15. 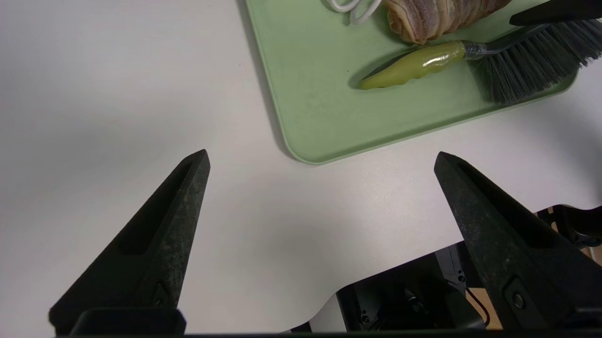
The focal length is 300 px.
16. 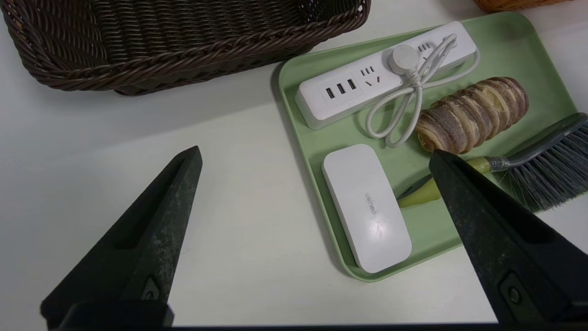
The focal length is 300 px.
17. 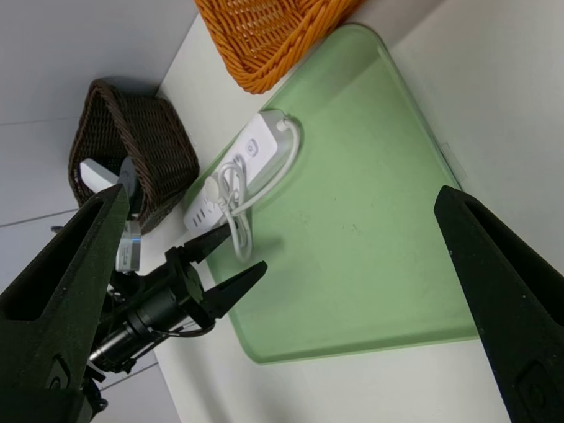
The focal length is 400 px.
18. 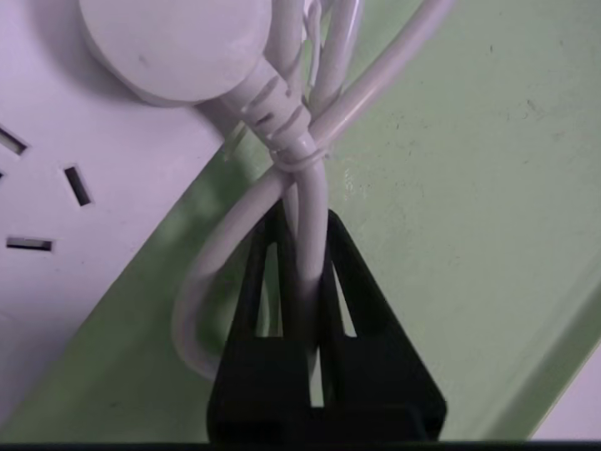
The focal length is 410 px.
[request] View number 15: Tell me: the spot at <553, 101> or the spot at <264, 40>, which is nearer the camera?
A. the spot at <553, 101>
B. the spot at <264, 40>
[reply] B
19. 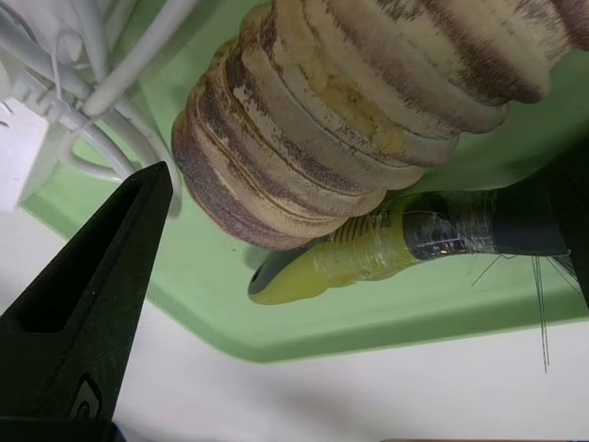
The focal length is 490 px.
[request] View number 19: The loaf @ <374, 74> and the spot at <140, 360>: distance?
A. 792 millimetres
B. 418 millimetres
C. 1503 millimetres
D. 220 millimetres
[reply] B
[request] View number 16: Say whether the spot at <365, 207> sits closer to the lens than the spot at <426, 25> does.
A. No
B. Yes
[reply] B
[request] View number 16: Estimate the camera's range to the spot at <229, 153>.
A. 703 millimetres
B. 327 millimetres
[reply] B
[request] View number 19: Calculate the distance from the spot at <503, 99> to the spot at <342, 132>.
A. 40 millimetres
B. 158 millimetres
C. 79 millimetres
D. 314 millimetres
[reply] A
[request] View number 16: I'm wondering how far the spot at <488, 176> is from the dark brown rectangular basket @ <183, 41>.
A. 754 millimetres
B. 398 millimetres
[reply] B
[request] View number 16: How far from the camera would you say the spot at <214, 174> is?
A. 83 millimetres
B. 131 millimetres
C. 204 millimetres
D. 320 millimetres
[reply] D
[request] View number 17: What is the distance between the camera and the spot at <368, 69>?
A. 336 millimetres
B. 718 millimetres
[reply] A
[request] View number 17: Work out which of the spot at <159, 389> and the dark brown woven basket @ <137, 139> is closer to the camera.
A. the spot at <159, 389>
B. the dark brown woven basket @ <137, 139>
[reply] B
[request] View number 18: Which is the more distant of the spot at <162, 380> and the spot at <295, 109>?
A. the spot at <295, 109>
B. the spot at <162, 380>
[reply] B
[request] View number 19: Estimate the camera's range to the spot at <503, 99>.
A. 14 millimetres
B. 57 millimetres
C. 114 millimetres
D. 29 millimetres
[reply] C
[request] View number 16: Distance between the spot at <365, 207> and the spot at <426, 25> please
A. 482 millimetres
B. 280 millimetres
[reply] B
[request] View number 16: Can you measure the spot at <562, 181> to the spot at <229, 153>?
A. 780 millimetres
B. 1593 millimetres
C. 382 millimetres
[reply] C
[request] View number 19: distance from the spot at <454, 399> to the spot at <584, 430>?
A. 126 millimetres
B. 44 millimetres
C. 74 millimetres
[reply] C
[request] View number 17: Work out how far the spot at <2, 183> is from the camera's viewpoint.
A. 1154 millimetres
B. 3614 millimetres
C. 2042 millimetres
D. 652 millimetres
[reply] D
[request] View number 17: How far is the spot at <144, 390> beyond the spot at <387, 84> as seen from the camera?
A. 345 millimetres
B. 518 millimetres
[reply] B
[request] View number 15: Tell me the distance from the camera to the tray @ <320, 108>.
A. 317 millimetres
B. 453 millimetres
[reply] A
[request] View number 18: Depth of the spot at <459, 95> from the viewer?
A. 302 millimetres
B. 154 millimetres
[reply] B
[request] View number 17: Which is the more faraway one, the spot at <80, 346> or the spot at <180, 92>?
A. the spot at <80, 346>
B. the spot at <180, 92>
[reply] B
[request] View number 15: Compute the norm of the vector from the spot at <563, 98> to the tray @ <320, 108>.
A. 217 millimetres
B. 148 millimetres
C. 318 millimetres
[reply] C
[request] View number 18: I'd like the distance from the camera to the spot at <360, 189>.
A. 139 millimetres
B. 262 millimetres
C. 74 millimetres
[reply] A
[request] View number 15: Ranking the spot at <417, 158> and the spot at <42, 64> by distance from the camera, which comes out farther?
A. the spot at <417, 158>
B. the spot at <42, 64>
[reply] A
